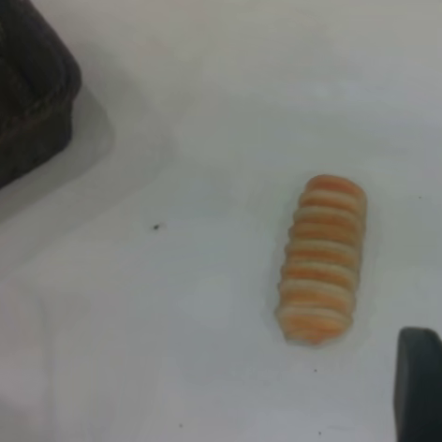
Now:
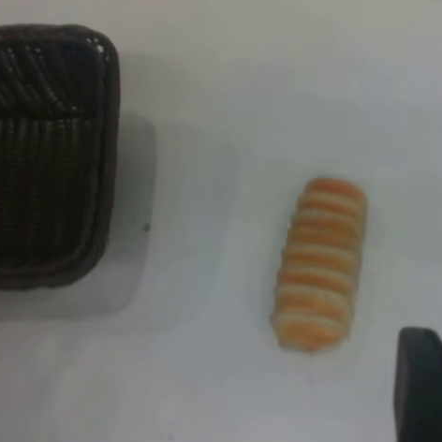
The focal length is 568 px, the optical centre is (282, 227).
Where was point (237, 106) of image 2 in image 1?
[239, 110]
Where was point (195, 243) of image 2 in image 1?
[200, 241]
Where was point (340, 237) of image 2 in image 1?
[341, 232]
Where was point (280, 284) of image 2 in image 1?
[284, 278]
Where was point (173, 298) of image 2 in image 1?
[180, 295]
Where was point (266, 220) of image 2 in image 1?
[269, 219]
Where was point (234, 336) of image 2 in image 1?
[240, 331]
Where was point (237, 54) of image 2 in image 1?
[238, 60]
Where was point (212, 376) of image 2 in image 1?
[219, 370]
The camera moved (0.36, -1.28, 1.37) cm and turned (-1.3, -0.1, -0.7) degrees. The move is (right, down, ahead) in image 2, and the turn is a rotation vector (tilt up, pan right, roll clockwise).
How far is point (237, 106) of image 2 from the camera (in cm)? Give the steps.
Same point in image 1: (239, 110)
Lens distortion: small
With the camera's turn undone = (239, 110) rotated by (1.3, 0.1, 0.7) degrees = (241, 96)
Parallax in y = 96 − 106 = -10 px
Pixels from centre = 96 − 227 = -131 px
Depth = (focal length × move down − pixels from centre × move ahead) / parallax = (568 × (-1.28) − (-131) × 1.37) / (-10) = (-727.04 − (-179.47)) / (-10) = -547.57 / (-10) = 54.8 cm
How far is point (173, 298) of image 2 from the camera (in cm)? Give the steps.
Same point in image 1: (180, 295)
Lens distortion: small
With the camera's turn undone = (180, 295) rotated by (1.3, 0.1, 0.7) degrees = (181, 281)
Parallax in y = 281 − 298 = -17 px
Pixels from centre = 281 − 227 = 54 px
Depth = (focal length × move down − pixels from centre × move ahead) / parallax = (568 × (-1.28) − 54 × 1.37) / (-17) = (-727.04 − 73.98) / (-17) = -801.02 / (-17) = 47.1 cm
